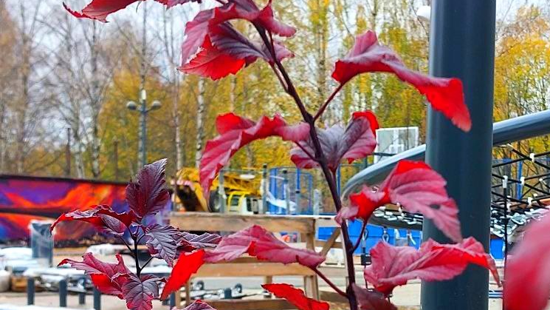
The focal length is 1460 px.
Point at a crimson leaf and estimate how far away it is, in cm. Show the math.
Pixel: (394, 64)
Opposite edges: (350, 51), (469, 112)
Apparent size = sqrt((469 - 350)^2 + (112 - 51)^2) = 134 px
Real size ≈ 6.2 cm
Depth = focal length * real size / apparent size = 1460 * 6.2 / 134 = 67.6 cm
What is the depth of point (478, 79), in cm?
74.0
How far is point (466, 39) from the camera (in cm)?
73.7
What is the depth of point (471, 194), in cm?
74.6
